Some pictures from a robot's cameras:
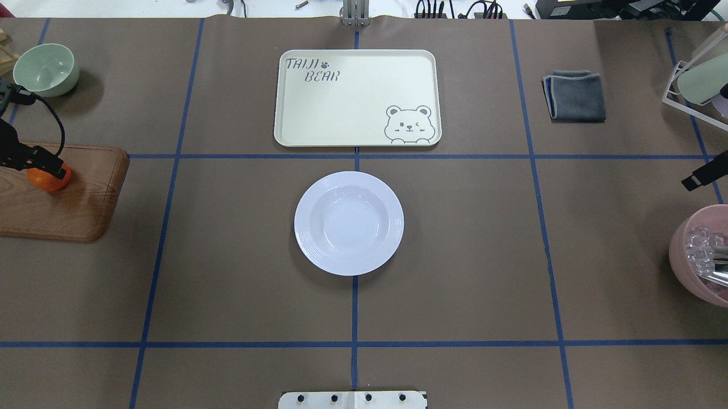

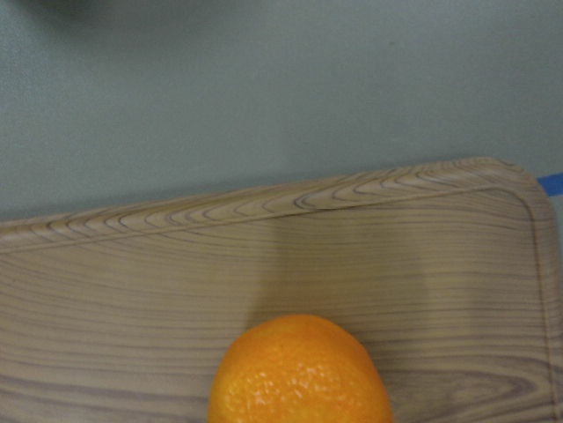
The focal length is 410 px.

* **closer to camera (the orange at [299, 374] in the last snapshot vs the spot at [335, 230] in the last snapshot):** the orange at [299, 374] in the last snapshot
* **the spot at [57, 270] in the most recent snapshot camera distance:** 19.1 centimetres
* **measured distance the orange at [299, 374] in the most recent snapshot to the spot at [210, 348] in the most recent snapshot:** 6.2 centimetres
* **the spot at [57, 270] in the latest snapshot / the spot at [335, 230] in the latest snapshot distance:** 13.1 centimetres
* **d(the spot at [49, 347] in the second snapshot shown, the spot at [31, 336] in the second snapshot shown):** 1.0 centimetres
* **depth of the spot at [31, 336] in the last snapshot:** 19.2 centimetres
